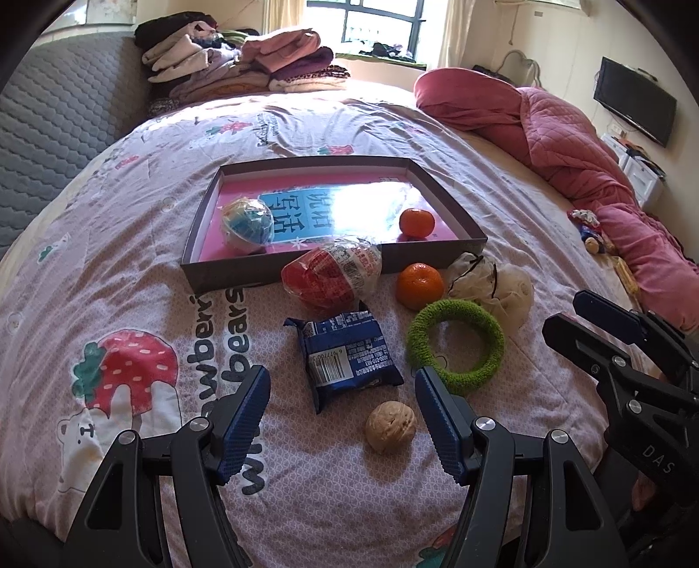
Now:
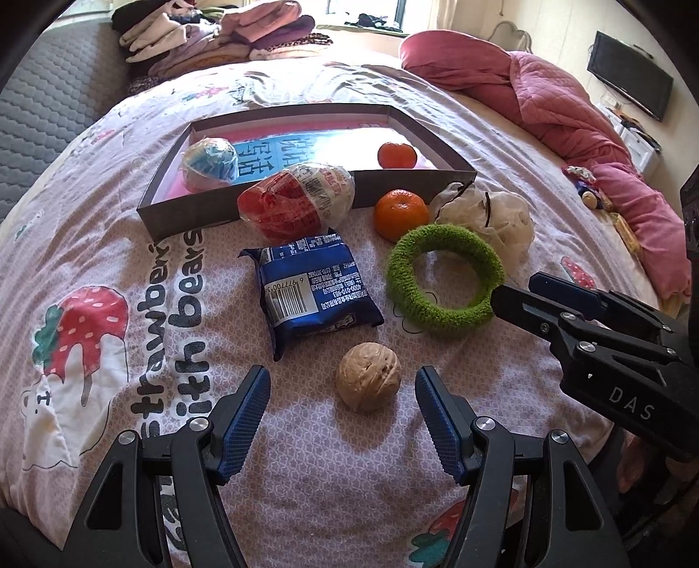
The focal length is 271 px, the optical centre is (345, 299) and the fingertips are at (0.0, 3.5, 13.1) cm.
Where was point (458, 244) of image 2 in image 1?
[467, 317]
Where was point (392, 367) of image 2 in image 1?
[410, 421]
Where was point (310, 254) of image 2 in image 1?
[347, 330]
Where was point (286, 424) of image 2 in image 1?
[325, 463]
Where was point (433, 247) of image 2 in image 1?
[446, 319]
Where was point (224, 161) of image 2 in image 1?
[264, 226]
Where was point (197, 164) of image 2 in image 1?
[239, 228]
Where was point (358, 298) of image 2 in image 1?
[385, 366]
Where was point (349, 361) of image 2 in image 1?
[377, 417]
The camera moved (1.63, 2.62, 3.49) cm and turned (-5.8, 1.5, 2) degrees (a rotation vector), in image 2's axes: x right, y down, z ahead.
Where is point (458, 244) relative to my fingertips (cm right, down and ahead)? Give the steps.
In image 1: (467, 317)
Lens distortion: too large to triangulate
Estimated depth: about 16.1 cm
Right of the camera: about 7.3 cm
Down from the camera: about -3.6 cm
From the fingertips = (right, down, depth) - fingertips = (7.3, -3.6, 16.1) - (0.0, 3.5, 13.1) = (7.3, -7.1, 3.0) cm
Is that point where the fingertips would close? no
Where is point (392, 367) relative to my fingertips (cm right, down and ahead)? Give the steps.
In image 1: (410, 421)
Lens distortion: too large to triangulate
Estimated depth: about 12.7 cm
Right of the camera = (x - centre x) * depth / focal length = (392 - 345) * 12.7 / 271 = 2.2 cm
Down from the camera = (y - centre y) * depth / focal length = (367 - 299) * 12.7 / 271 = 3.2 cm
From the fingertips = (right, down, depth) - fingertips = (2.2, 3.2, 12.7) - (0.0, 3.5, 13.1) = (2.2, -0.3, -0.4) cm
Is that point where the fingertips would close? maybe
